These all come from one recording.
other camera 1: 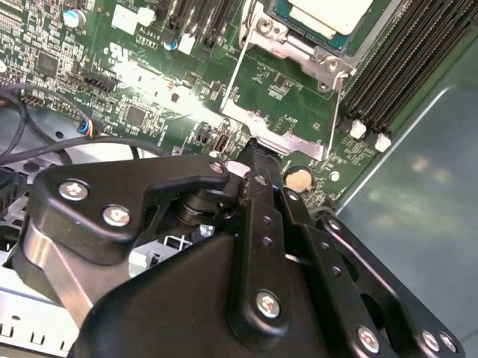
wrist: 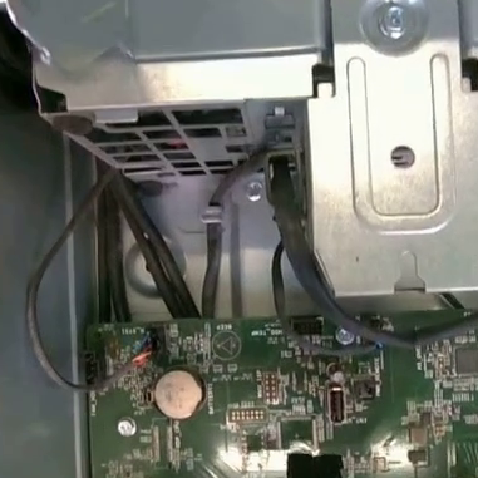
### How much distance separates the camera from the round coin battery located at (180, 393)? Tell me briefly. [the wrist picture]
205 mm, roughly.

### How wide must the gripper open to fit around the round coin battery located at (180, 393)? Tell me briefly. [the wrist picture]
Something like 20 mm.

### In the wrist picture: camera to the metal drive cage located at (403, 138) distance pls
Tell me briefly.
About 130 mm.

